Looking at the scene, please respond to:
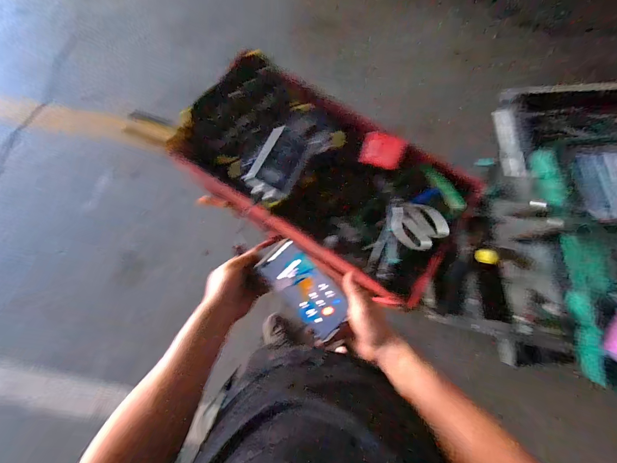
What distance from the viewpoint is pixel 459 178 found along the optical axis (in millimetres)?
651

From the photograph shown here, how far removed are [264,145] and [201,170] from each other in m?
0.174

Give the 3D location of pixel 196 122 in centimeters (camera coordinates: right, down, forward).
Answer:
(-26.4, -25.6, 65.6)

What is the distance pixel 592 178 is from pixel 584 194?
42mm

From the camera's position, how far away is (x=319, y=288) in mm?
450

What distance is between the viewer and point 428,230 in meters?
0.617

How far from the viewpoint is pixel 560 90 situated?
2.285 feet

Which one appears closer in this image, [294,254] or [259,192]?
[294,254]

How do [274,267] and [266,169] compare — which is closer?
[274,267]

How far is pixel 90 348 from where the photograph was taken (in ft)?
1.718

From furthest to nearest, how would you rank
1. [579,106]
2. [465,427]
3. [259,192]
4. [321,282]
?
1. [579,106]
2. [259,192]
3. [321,282]
4. [465,427]

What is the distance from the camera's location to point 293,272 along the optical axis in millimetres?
459

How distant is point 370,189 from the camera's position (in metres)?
0.659

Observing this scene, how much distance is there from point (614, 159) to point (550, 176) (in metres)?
0.134

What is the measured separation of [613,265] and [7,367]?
3.288ft

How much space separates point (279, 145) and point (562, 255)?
614 mm

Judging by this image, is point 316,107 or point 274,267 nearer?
point 274,267

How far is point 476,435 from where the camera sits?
1.006 ft

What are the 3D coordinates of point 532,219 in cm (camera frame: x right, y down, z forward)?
(45.4, -2.4, 56.3)

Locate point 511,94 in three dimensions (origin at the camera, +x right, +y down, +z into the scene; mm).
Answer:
(540, -364, 739)

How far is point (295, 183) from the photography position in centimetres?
65.1

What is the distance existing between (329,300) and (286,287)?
7.2cm

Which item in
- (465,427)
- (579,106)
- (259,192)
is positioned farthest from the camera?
(579,106)
